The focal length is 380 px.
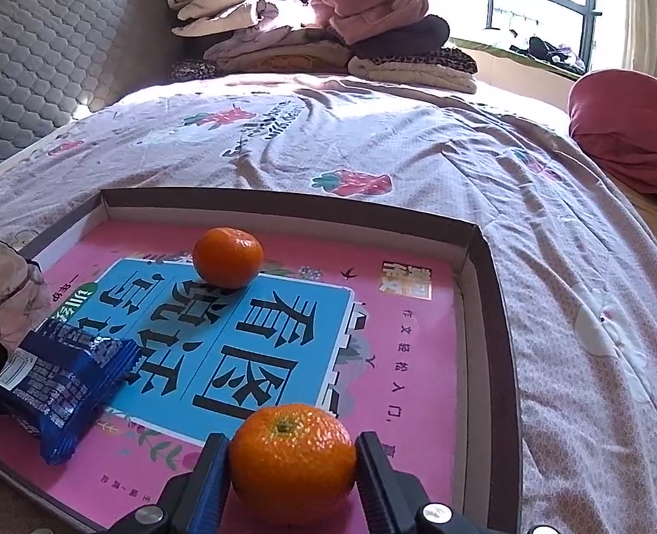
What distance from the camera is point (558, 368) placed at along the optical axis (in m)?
0.17

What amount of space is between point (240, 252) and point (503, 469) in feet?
0.52

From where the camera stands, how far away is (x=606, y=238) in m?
0.30

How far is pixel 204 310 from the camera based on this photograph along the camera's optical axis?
0.633ft

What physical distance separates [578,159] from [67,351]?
0.61 m

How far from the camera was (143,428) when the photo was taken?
130 mm

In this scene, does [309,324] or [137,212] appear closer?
[309,324]

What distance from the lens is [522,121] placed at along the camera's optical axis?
57.4 centimetres

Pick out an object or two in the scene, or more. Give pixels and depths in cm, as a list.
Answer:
- floral bedsheet (604, 347): 17.6 cm

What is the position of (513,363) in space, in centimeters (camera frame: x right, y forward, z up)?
(7.4, 13.1, -3.4)

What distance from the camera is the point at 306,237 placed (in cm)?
25.7

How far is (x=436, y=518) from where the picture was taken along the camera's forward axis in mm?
64

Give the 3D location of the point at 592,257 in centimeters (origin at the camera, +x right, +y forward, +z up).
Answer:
(23.1, 27.0, 2.2)

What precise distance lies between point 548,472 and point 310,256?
0.595 ft

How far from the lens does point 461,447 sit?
129 mm

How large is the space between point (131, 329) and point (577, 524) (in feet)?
0.77

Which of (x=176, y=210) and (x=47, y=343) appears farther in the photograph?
(x=176, y=210)

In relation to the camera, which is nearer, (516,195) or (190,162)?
(516,195)
